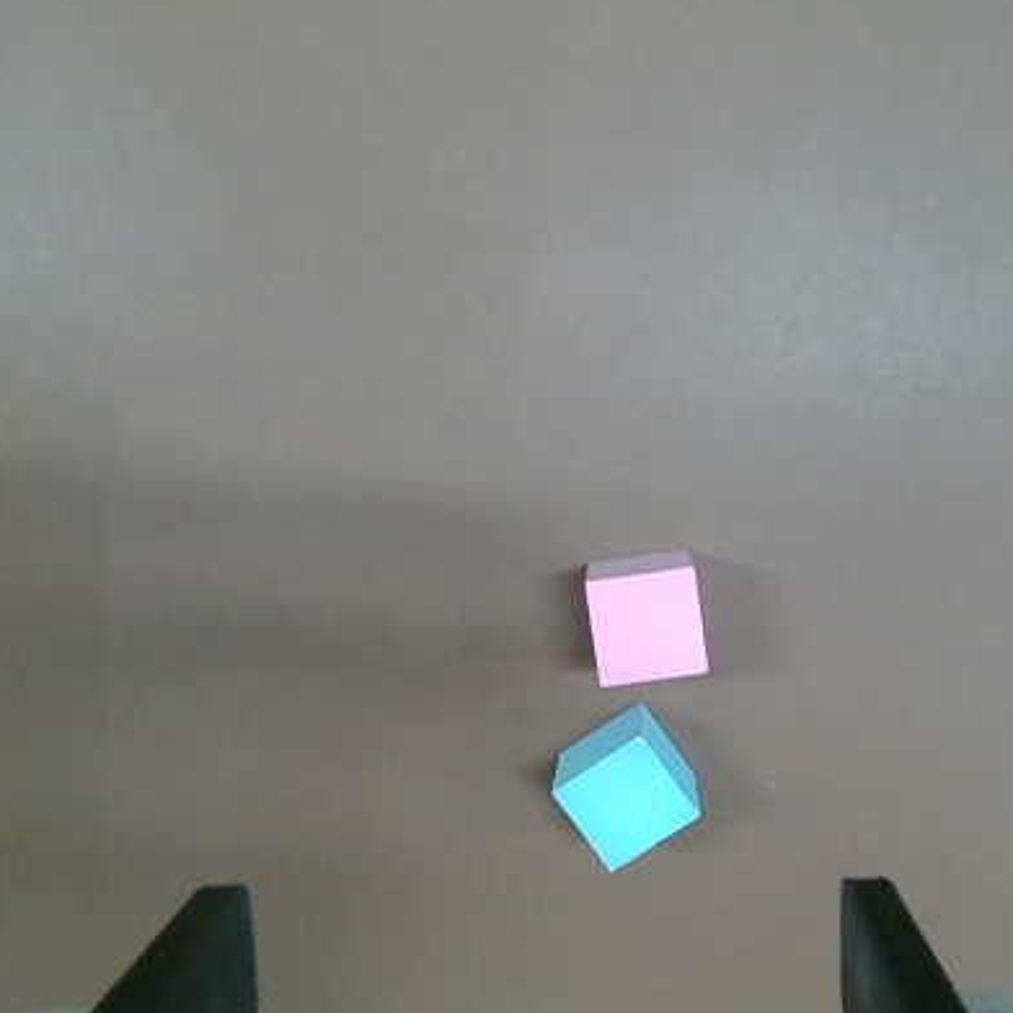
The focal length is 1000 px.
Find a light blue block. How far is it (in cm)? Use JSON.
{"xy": [624, 786], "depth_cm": 55.8}
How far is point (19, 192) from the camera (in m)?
0.572
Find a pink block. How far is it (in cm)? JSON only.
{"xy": [642, 598], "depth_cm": 53.8}
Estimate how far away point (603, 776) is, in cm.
55.7
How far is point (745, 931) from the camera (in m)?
0.631
